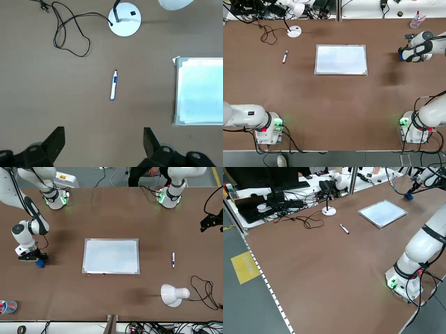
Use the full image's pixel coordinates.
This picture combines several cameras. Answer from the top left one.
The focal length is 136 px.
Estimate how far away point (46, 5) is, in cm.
58.8
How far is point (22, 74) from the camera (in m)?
0.61
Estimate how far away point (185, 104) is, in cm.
58.7
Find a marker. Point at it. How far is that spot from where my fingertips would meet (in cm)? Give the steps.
Where the fingertips would meet: at (105, 129), depth: about 15.6 cm
Marker: at (113, 85), depth: about 59.4 cm
Forward = object depth - fingertip depth = 59.4 - 15.6 = 43.8 cm
Right of the fingertips: about 1.6 cm
Down from the fingertips: about -5.1 cm
Distance = sqrt(forward^2 + right^2 + down^2) = sqrt(43.8^2 + 1.6^2 + (-5.1)^2) = 44.1 cm
